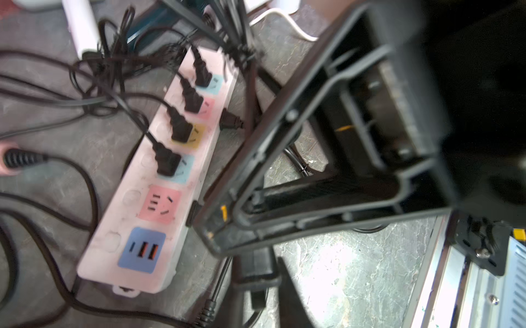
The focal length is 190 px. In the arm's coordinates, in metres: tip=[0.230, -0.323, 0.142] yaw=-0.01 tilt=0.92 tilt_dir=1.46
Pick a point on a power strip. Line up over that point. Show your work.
Power strip: at (130, 257)
Going straight down, the gripper lands at: (261, 267)
Offset right in the picture ≈ -0.111 m
Offset up in the picture ≈ 0.003 m
Picture right, in the arm's axes = (cos(yaw), sin(yaw)) = (cos(-0.01), sin(-0.01)) = (1.000, -0.010)
Picture up, in the arm's axes = (-sin(yaw), cos(yaw)) = (0.010, 1.000)
Move = offset right * picture right + offset up * picture up = -0.111 * (1.000, -0.010) + 0.003 * (0.010, 1.000) = (-0.111, 0.004) m
Goal = tip + move = (0.230, -0.323) + (-0.111, 0.004) = (0.119, -0.319) m
Distance to move = sqrt((-0.111)^2 + 0.004^2) = 0.111 m
Already lined up (within 0.02 m)? 0.111 >= 0.02, so no
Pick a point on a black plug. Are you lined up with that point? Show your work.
Black plug: at (194, 99)
Going straight down, the gripper lands at: (261, 267)
Offset right in the picture ≈ -0.074 m
Offset up in the picture ≈ 0.171 m
Picture right, in the arm's axes = (cos(yaw), sin(yaw)) = (cos(-0.01), sin(-0.01)) = (1.000, -0.010)
Picture up, in the arm's axes = (-sin(yaw), cos(yaw)) = (0.010, 1.000)
Move = offset right * picture right + offset up * picture up = -0.074 * (1.000, -0.010) + 0.171 * (0.010, 1.000) = (-0.072, 0.172) m
Goal = tip + move = (0.230, -0.323) + (-0.072, 0.172) = (0.158, -0.151) m
Distance to move = sqrt((-0.072)^2 + 0.172^2) = 0.186 m
Lined up (within 0.02 m)? 0.186 >= 0.02, so no
